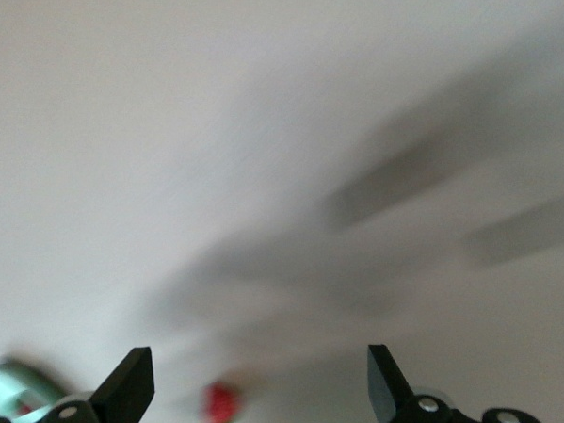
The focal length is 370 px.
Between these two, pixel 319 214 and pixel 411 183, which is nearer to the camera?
pixel 411 183

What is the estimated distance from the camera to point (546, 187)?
156 mm

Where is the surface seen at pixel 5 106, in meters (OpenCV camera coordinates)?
(-0.201, -0.076, 0.265)

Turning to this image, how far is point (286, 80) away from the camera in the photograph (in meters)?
0.179

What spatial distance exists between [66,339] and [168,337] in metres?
0.163

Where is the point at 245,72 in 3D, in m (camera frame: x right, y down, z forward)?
(-0.019, -0.070, 0.185)

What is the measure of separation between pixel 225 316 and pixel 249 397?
0.092 metres

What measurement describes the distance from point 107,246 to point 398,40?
25.7 cm

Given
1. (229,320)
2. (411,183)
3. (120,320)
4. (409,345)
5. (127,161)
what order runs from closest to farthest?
1. (411,183)
2. (409,345)
3. (127,161)
4. (229,320)
5. (120,320)

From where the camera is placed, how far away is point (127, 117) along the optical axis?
0.226m

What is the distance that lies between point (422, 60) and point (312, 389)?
0.783 ft

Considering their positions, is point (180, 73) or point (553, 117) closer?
point (553, 117)

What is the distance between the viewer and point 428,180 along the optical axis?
0.174m

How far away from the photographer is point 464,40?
144mm

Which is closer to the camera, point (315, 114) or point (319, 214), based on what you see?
point (315, 114)

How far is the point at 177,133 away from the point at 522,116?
0.573 ft

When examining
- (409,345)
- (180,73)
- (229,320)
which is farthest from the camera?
(229,320)

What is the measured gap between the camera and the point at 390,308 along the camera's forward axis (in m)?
0.216

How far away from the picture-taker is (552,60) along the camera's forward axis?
0.137 m

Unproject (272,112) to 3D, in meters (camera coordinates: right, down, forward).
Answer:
(-0.005, -0.051, 0.189)

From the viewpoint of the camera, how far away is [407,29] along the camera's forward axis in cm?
15.0

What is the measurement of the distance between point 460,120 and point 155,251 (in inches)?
8.65

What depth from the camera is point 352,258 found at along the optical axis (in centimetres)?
21.0
